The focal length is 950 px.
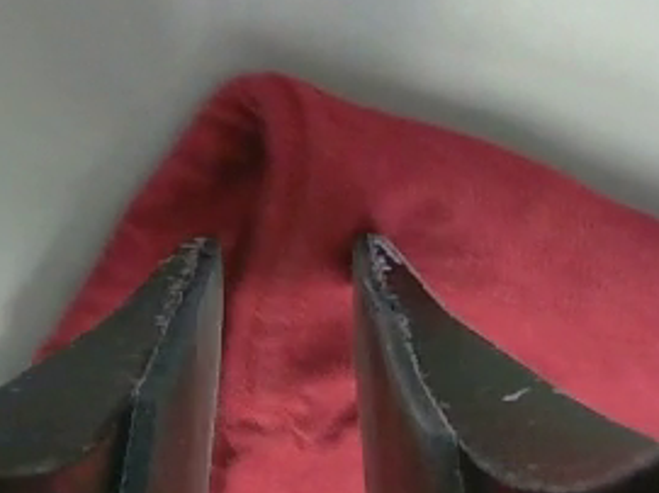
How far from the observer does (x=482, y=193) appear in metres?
0.151

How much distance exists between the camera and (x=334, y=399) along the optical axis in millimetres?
166

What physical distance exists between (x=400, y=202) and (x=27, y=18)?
0.062 m

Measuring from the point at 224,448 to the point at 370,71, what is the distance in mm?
72

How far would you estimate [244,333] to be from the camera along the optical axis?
156 mm

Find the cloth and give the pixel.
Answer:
(655, 331)

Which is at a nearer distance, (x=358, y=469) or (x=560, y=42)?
(x=560, y=42)

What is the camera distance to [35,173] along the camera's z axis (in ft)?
0.470

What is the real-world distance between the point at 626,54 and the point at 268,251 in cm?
6.5

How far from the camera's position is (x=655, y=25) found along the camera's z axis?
0.150 m

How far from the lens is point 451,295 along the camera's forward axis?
0.159 meters

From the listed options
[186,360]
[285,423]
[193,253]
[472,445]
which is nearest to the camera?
[472,445]

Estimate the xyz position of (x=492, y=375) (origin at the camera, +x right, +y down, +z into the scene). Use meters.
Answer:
(0.015, 0.012, 0.093)

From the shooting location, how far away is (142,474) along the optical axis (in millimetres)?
74

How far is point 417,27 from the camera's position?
5.59 inches

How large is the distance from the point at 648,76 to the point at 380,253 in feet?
0.188

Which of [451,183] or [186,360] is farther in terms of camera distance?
[451,183]

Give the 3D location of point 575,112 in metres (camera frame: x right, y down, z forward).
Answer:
(0.040, -0.022, 0.157)
